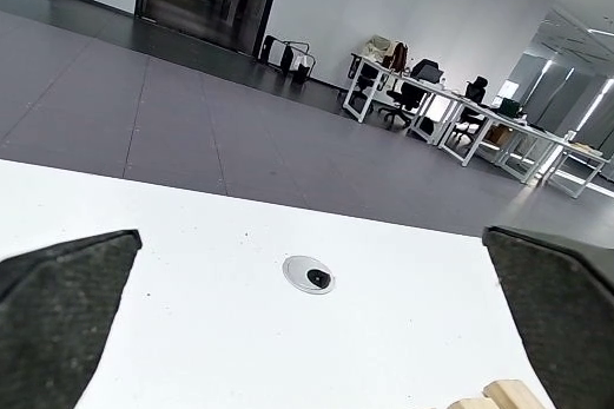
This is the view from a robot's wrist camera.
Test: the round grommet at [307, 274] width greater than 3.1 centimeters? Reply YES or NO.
YES
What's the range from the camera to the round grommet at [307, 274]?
about 38.4 centimeters
